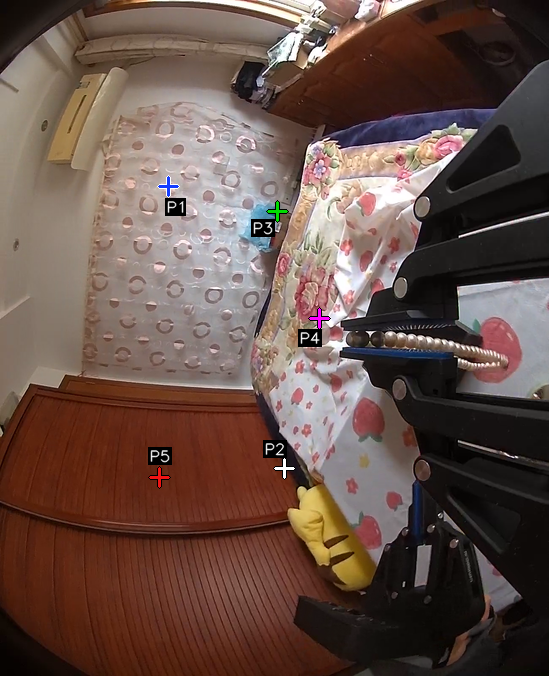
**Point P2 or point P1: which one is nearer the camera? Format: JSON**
{"value": "point P2"}

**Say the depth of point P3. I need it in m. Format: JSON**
{"value_m": 1.8}

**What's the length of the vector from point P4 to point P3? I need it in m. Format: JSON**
{"value_m": 1.2}

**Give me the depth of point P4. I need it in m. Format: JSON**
{"value_m": 1.1}

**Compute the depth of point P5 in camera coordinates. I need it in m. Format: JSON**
{"value_m": 0.9}

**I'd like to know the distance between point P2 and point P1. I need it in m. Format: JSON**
{"value_m": 2.0}

